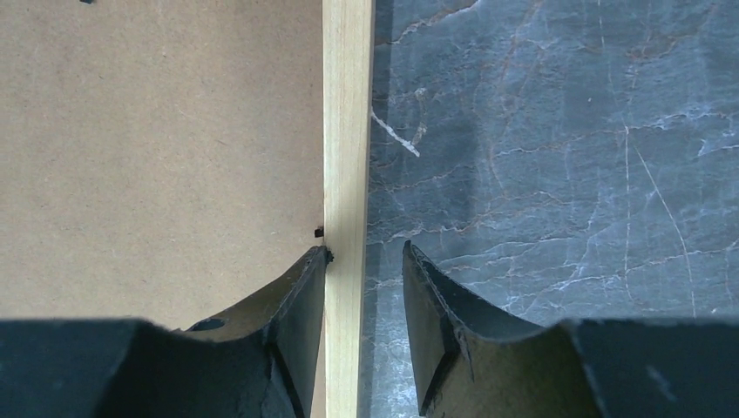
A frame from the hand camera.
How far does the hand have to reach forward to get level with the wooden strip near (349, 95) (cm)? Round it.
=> 3 cm more.
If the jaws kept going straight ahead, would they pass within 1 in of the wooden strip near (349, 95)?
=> no
